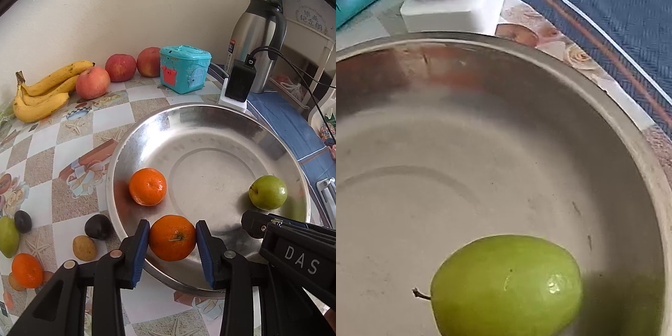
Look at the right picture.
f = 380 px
Q: I'm trying to figure out if the spot at pixel (x=466, y=129) or the spot at pixel (x=495, y=243) is closer to the camera. Which? Reply in plain English.
A: Looking at the spot at pixel (x=466, y=129) and the spot at pixel (x=495, y=243), what sits nearer the lens is the spot at pixel (x=495, y=243).
Q: Ranking the spot at pixel (x=644, y=198) and the spot at pixel (x=640, y=103) by distance from the camera, which comes out farther? Reply in plain English.
A: As for the spot at pixel (x=644, y=198) and the spot at pixel (x=640, y=103), the farther away is the spot at pixel (x=640, y=103).
Q: So how far is the spot at pixel (x=389, y=176) from the spot at pixel (x=490, y=54)? I need it in centimetres. Reply in plain English.
A: The straight-line distance between the spot at pixel (x=389, y=176) and the spot at pixel (x=490, y=54) is 7.4 cm.
Q: Depth to the spot at pixel (x=490, y=54), please. I need it in centimetres. Reply in plain English.
A: Seen from the camera, the spot at pixel (x=490, y=54) lies at a depth of 16.6 cm.
Q: Is the spot at pixel (x=343, y=198) at less than 30 cm from the camera? Yes or no?
A: Yes.
Q: what is distance of the spot at pixel (x=389, y=176) to the camera
I need it in centimetres. Reply in plain English.
A: The spot at pixel (x=389, y=176) appears at a camera distance of 17.5 cm.
